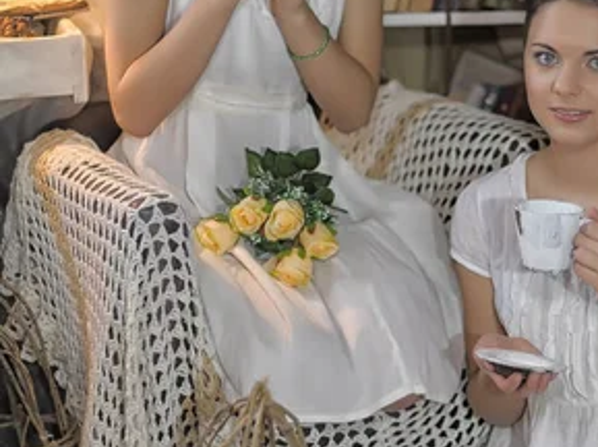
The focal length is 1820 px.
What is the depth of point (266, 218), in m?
2.389
